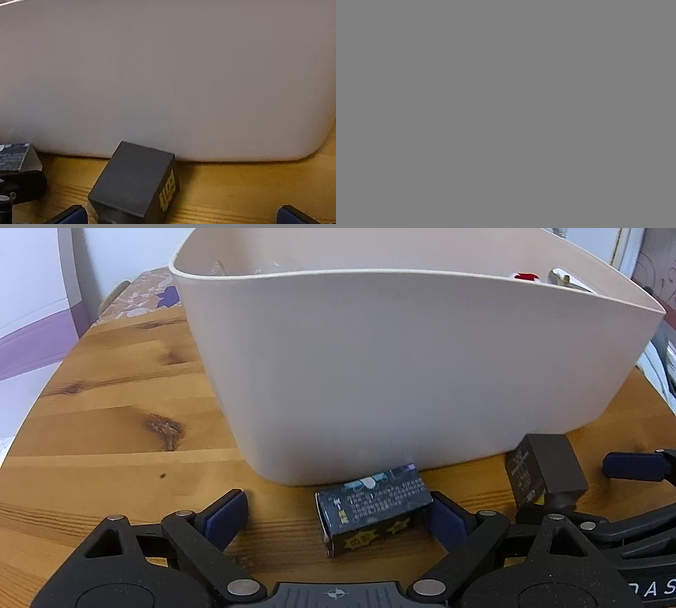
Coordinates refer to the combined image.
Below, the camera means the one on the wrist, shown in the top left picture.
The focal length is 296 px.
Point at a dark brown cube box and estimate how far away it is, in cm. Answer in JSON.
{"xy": [135, 190], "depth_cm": 13.9}
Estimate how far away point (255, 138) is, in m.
0.16
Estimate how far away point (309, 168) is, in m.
0.18
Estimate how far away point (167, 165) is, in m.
0.15
